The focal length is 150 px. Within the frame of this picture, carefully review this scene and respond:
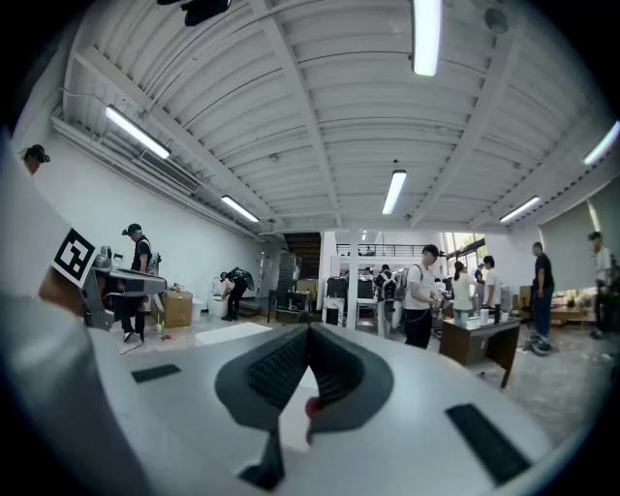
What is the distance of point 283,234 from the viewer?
15.374 ft

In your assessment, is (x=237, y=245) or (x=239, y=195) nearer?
(x=239, y=195)

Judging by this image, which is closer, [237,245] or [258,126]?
[258,126]

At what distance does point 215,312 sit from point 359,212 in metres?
4.219

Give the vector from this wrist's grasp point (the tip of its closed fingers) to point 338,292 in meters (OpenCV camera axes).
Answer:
(0.657, 1.048, 3.432)

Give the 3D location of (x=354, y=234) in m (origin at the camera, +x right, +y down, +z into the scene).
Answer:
(1.052, -0.333, 3.619)

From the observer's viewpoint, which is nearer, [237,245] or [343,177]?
[343,177]

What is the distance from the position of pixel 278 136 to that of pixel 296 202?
67.17 inches

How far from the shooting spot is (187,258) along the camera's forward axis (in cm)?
276.7

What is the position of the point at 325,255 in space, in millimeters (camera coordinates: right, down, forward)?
(395, 213, 4266)

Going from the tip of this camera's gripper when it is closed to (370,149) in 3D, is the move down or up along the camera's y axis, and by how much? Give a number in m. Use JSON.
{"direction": "up", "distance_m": 1.355}

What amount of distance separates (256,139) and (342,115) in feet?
3.676

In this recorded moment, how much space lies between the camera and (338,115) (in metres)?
1.259

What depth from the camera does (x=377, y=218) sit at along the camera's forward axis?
3561mm

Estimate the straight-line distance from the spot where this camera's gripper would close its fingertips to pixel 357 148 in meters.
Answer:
2.161

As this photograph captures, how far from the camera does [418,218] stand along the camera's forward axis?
277.7 centimetres

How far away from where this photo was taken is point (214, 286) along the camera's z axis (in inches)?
130.13

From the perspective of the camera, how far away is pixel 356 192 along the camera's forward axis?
262.2 centimetres

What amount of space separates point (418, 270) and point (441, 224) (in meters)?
2.855

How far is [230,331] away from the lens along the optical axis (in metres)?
1.151

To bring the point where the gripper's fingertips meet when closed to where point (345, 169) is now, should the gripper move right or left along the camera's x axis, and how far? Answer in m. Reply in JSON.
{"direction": "right", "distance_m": 0.514}

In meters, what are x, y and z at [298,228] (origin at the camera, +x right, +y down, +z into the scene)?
(-0.379, -0.553, 4.022)

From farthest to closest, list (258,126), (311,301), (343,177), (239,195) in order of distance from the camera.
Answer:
(311,301)
(239,195)
(343,177)
(258,126)

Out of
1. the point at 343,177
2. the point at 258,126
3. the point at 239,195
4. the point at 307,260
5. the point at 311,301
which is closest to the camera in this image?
the point at 258,126

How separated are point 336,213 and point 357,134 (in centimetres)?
183.7

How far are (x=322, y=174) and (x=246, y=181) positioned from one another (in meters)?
1.429

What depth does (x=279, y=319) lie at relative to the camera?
3.603 meters
